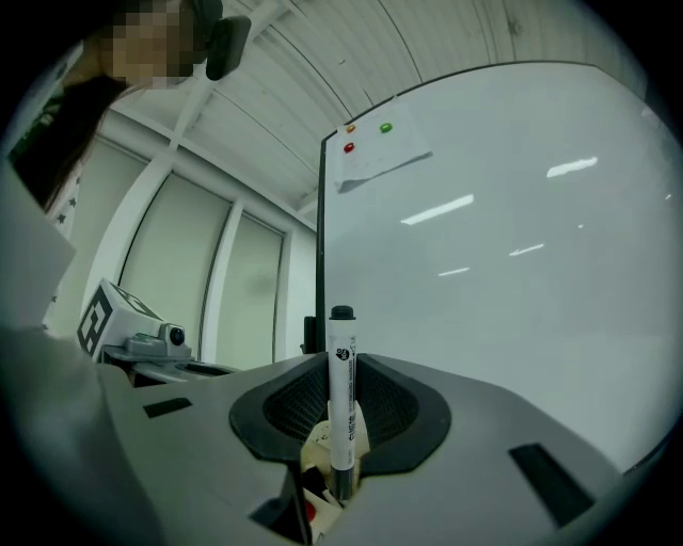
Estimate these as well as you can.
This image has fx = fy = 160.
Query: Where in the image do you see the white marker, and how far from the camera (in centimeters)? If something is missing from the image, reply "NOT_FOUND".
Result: (342, 396), 9.5 cm
